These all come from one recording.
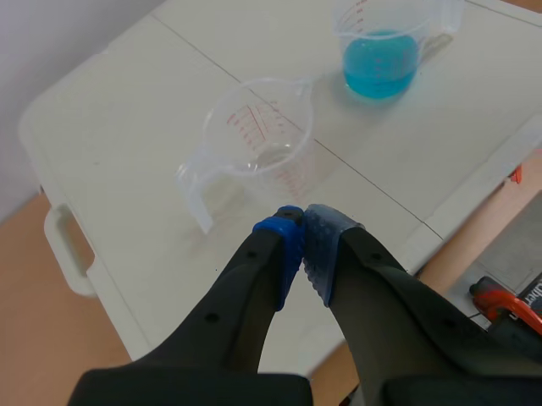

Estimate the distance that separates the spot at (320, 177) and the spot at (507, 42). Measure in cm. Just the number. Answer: 25.2
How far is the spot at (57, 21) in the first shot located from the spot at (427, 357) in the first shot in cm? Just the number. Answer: 75.9
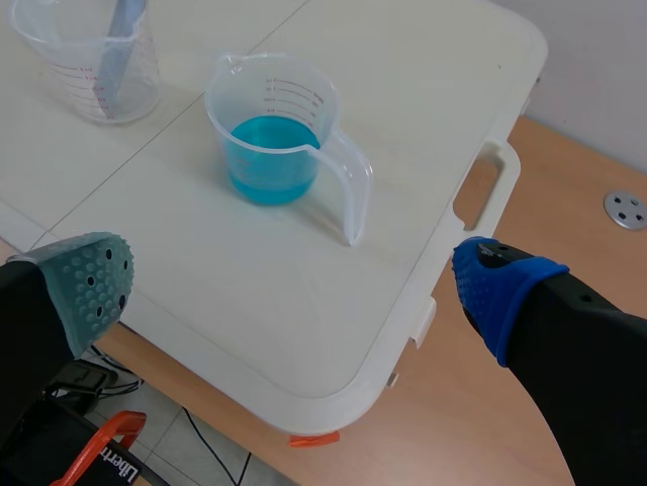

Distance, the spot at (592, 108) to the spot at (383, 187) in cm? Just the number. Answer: 58.6
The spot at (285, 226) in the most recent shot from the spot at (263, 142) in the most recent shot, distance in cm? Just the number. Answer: 7.4
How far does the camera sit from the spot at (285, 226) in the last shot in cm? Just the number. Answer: 32.8
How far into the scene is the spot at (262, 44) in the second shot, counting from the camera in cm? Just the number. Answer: 41.7
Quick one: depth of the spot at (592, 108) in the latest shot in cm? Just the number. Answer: 71.1
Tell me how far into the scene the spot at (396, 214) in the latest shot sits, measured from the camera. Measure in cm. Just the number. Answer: 35.2
